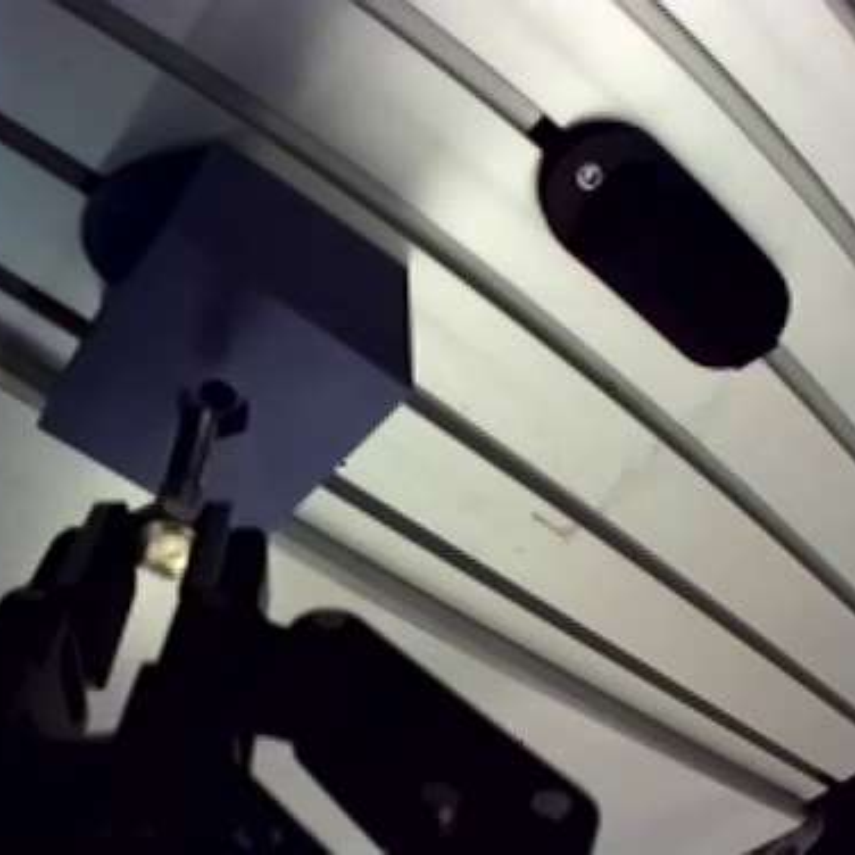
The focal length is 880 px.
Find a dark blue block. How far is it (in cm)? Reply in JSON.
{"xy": [258, 299], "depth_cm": 20.7}
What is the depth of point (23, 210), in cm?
26.9
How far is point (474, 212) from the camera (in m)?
0.26
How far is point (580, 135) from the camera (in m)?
0.24
